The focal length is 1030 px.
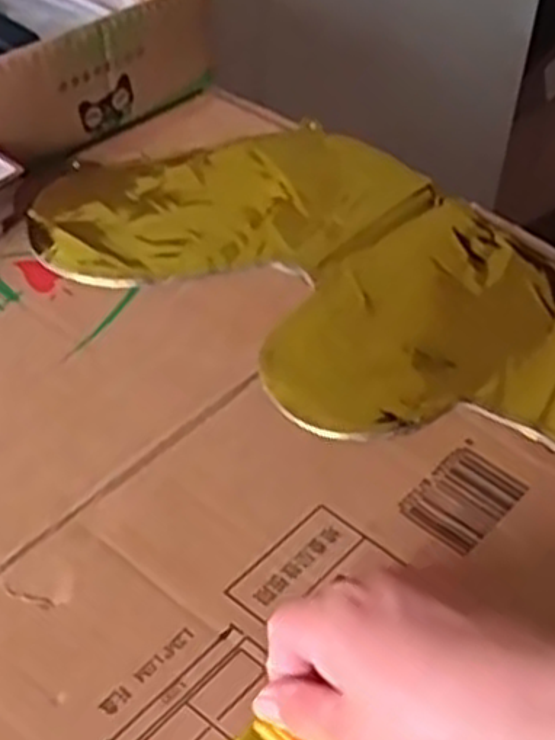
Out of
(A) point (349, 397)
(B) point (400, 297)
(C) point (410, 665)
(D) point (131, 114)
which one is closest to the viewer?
(C) point (410, 665)

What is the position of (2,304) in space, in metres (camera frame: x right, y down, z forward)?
(-0.146, -0.033, 0.567)

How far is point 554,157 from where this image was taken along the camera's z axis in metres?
1.834

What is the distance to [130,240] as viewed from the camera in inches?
23.81

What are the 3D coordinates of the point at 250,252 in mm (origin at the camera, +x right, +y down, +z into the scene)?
(-15, -65, 600)

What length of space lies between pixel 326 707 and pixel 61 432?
8.38 inches

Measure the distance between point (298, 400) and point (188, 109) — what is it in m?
0.291

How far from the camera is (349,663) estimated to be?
0.332 metres

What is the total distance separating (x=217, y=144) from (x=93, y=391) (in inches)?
9.62

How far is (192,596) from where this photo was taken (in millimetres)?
426

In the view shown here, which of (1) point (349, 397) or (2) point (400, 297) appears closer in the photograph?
(1) point (349, 397)

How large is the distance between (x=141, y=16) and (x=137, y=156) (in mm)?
79

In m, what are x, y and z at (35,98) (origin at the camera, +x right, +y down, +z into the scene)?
(-0.139, -0.154, 0.634)

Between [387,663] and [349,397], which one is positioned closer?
[387,663]

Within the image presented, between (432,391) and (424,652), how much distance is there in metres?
0.220

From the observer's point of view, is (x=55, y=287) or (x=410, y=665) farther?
(x=55, y=287)

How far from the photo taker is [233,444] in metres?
0.485

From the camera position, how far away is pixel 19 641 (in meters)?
0.405

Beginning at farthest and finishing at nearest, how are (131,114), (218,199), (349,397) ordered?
(131,114), (218,199), (349,397)

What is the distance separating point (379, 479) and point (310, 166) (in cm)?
25.8

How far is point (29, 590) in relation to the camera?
423 mm

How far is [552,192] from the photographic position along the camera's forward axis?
1.856 m

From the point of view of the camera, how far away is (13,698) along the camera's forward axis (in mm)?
388
